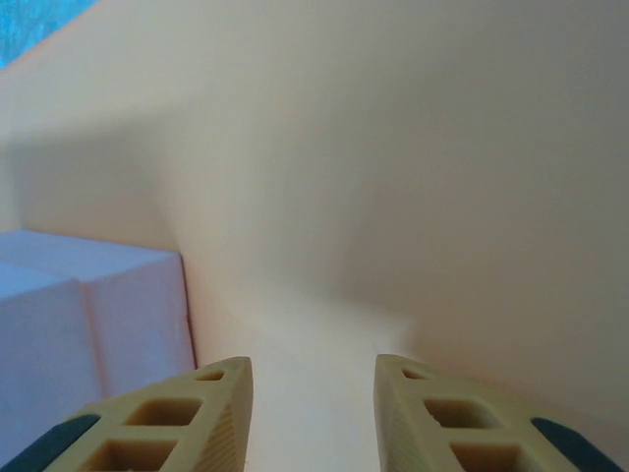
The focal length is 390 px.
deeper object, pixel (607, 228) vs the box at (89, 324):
the box at (89, 324)
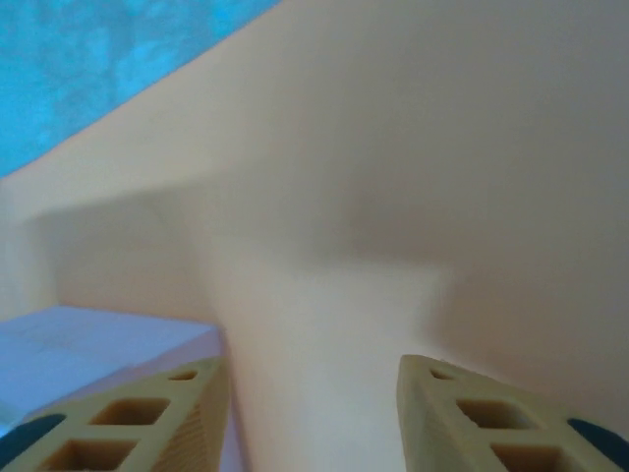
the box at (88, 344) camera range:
5.7 inches
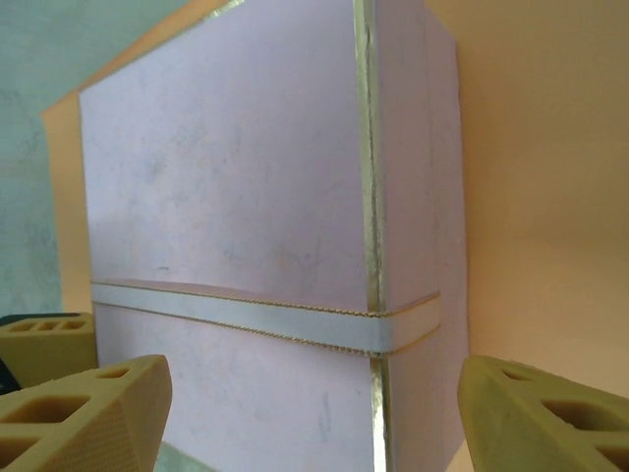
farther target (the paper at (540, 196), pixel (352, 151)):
the paper at (540, 196)
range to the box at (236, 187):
4.4 inches
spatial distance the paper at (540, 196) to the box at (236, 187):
3.9 inches
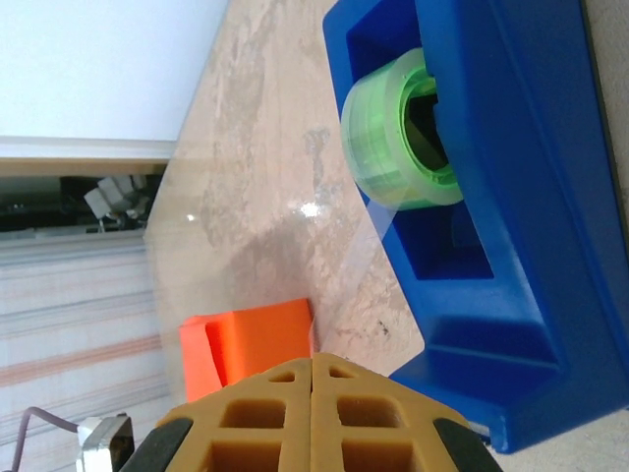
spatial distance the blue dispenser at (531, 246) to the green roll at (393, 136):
1.8 inches
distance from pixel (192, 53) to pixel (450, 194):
19.8 inches
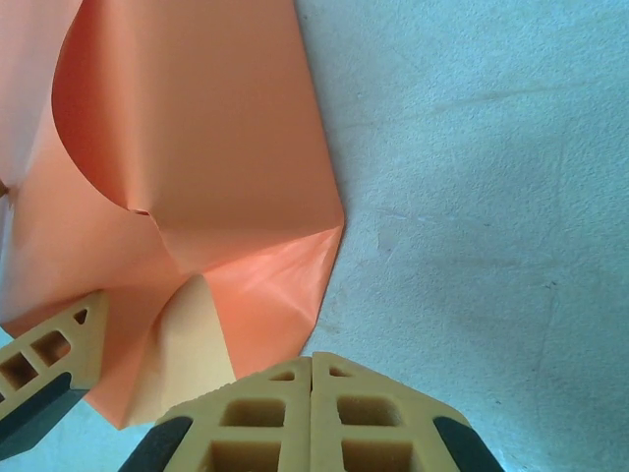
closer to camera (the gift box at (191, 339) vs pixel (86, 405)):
the gift box at (191, 339)
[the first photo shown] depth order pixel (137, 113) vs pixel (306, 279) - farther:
pixel (137, 113)
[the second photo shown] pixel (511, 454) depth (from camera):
2.3 inches
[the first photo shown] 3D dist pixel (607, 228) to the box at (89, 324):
5.3 inches
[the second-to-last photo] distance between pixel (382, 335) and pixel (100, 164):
26.7 inches
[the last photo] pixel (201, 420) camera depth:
2.5 inches
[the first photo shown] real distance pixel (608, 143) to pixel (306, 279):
3.1 inches
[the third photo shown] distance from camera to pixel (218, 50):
4.4 inches
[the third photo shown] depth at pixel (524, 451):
2.6 inches
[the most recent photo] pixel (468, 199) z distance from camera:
4.2 inches
